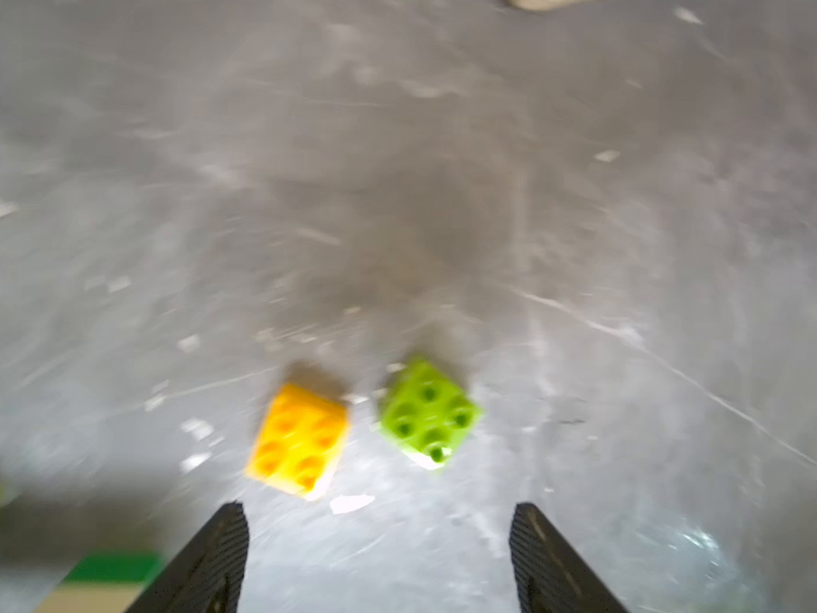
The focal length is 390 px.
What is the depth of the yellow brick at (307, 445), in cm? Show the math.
Actual span ≈ 3.3 cm
Endpoints: (262, 426), (338, 458)
Span in the image = √((338 - 262)² + (458 - 426)²) = 82 px
Depth = focal length × actual span / span in the image = 390 × 3.3 / 82 = 15.7 cm
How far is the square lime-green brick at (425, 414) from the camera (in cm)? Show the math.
Actual span ≈ 3.4 cm
Endpoints: (399, 447), (452, 381)
Span in the image = √((452 - 399)² + (447 - 381)²) = 85 px
Depth = focal length × actual span / span in the image = 390 × 3.4 / 85 = 15.6 cm
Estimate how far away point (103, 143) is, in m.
0.170
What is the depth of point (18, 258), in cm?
17.0
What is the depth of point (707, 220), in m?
0.189
